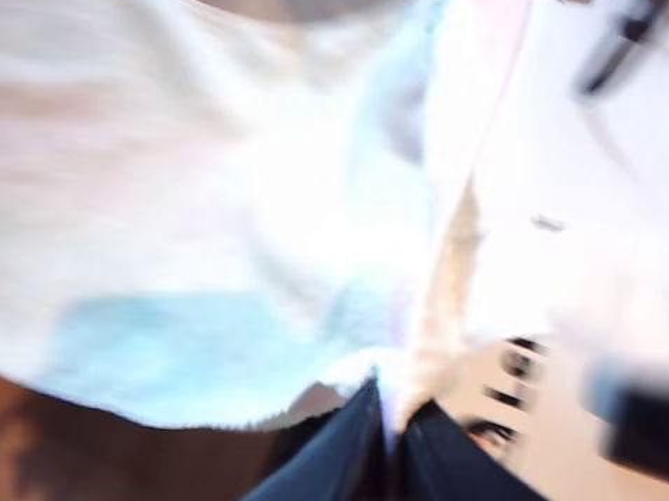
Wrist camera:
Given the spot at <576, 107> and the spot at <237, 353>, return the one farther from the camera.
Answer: spot at <576, 107>
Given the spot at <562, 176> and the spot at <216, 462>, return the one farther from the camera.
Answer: spot at <562, 176>
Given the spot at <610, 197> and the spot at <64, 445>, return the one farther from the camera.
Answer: spot at <610, 197>
